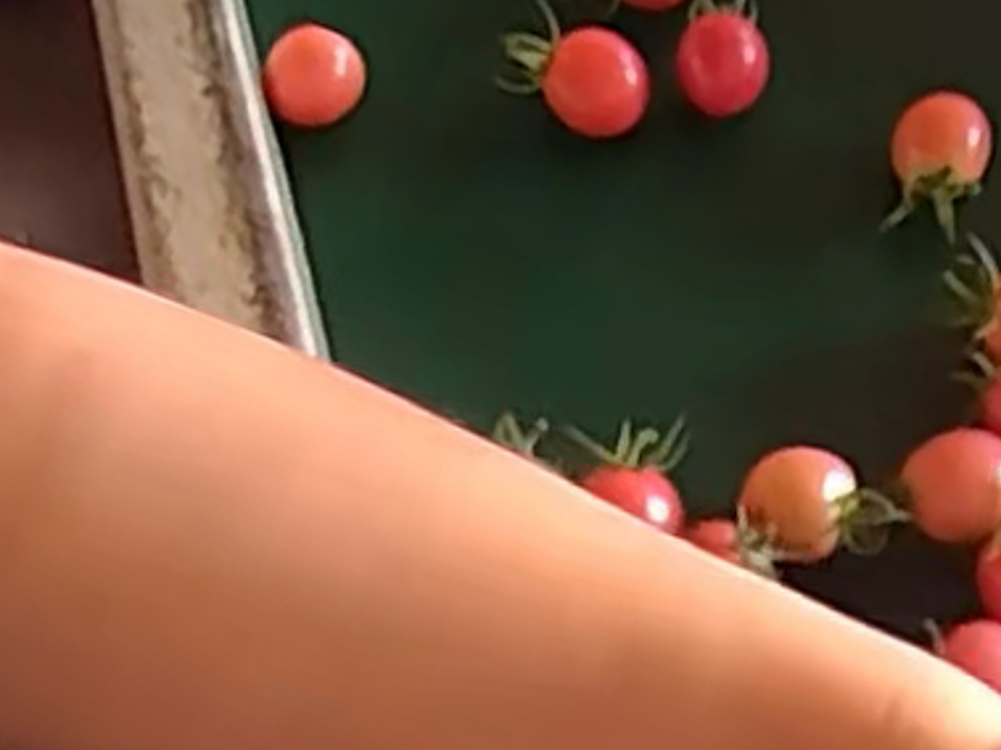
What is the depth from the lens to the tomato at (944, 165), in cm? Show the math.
Opposite edges: (944, 89), (944, 237)
Real span parallel to the image plane ≈ 3.8 cm
Span in the image = 237 − 89 = 148 px
Focal length ≈ 1790 px
Depth = focal length × real span ÷ span in the image = 1790 × 3.8 ÷ 148 = 46.0 cm
